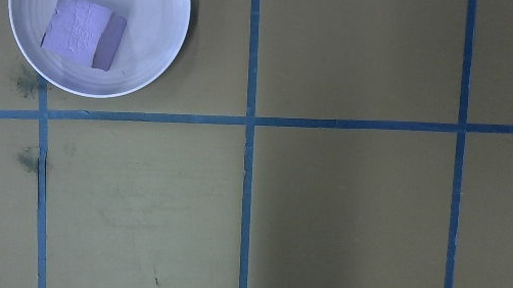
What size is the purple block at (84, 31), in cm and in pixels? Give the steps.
Actual span ≈ 7.4 cm
Edge pixels: (51, 19), (118, 45)
Span in the image = sqrt((118 - 51)^2 + (45 - 19)^2) = 72 px
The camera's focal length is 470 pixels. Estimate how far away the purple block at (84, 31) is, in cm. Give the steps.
Depth = focal length * actual span / span in the image = 470 * 7.4 / 72 = 48.3 cm
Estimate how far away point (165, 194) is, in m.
0.553
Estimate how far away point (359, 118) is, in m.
0.540
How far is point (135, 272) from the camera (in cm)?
56.1
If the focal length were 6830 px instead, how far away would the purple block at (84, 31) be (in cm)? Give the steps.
Depth = focal length * actual span / span in the image = 6830 * 7.4 / 72 = 702.0 cm
